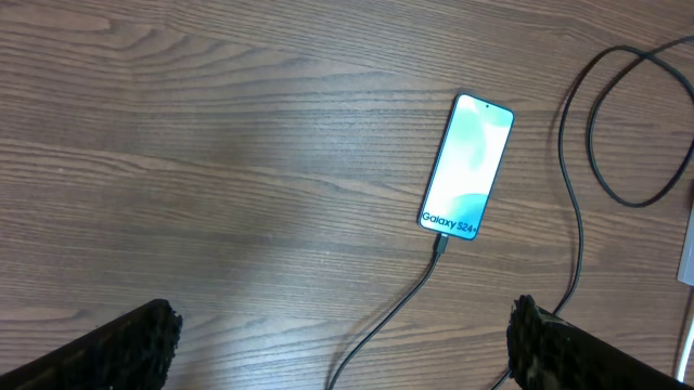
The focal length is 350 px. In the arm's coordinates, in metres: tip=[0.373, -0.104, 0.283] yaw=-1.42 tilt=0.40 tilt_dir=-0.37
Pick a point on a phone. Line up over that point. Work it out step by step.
Phone: pixel (480, 120)
Where the gripper would land: (290, 197)
Offset right in the image ≈ 0.212 m
Offset up in the image ≈ 0.086 m
Image right, in the arm's axes = (cos(yaw), sin(yaw)) = (cos(-1.42), sin(-1.42)) = (0.150, -0.989)
Image up, in the arm's axes = (-sin(yaw), cos(yaw)) = (0.989, 0.150)
Move = offset right × image right + offset up × image up = 0.212 × (0.150, -0.989) + 0.086 × (0.989, 0.150) = (0.117, -0.197) m
Target = tip + move = (0.373, -0.104) + (0.117, -0.197) = (0.490, -0.301) m
Distance to move = √(0.117² + (-0.197)²) = 0.229 m
Lined up already (within 0.02 m)? 0.229 ≥ 0.02, so no
